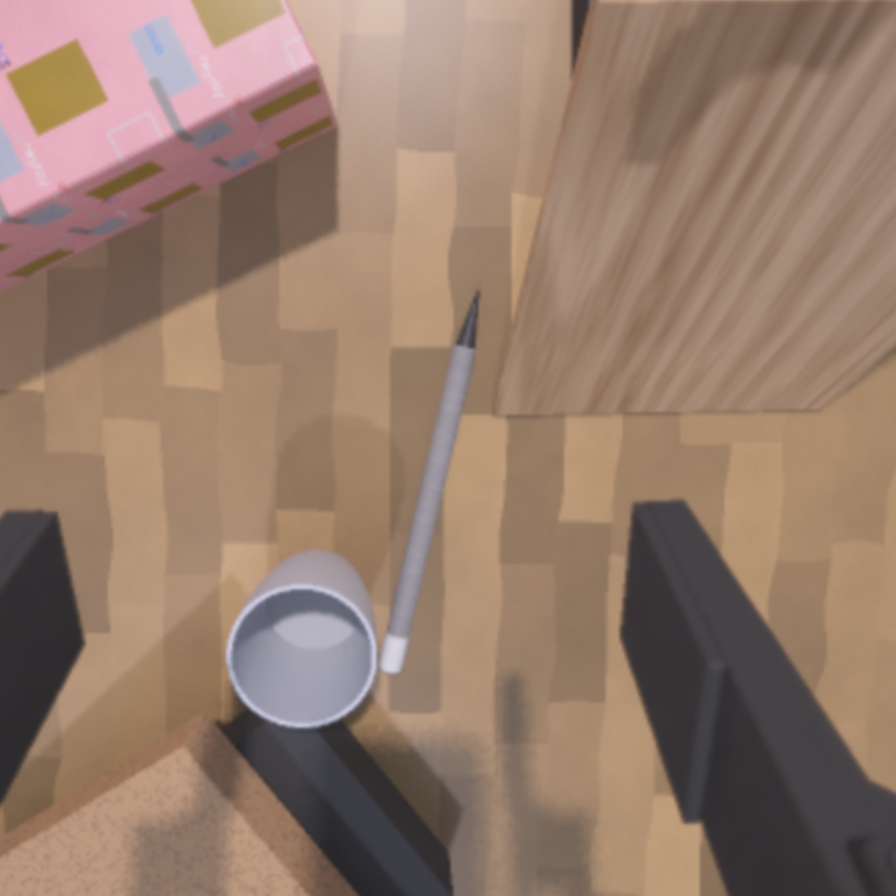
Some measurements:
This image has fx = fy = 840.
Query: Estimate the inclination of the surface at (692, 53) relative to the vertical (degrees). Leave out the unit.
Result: 32
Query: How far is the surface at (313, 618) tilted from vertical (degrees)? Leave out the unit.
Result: 90
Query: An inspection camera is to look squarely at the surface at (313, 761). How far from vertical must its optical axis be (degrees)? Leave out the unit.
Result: 0
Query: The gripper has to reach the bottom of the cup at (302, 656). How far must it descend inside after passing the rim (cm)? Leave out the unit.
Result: 4.6
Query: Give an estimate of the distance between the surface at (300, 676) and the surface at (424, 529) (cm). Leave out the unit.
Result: 6.9
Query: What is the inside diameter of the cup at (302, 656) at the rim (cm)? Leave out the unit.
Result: 4.6
